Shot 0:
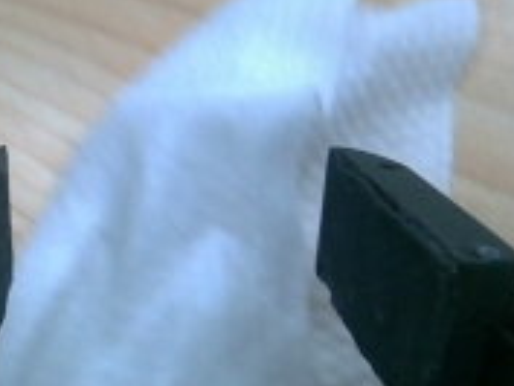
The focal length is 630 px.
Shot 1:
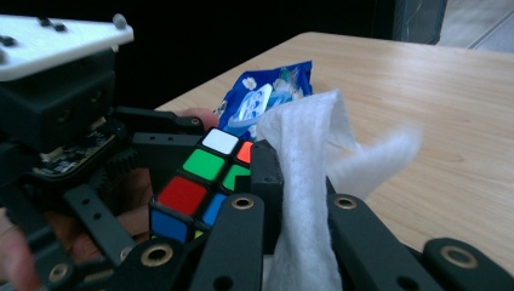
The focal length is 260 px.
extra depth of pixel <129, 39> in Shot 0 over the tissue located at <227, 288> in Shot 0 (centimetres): 3
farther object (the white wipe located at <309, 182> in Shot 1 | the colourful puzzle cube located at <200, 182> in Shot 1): colourful puzzle cube
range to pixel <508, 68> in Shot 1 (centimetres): 34
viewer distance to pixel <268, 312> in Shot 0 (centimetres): 13
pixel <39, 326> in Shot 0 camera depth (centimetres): 12
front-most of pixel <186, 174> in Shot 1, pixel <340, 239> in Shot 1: pixel <340, 239> in Shot 1
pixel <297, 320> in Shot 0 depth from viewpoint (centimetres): 12
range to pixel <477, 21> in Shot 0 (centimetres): 16
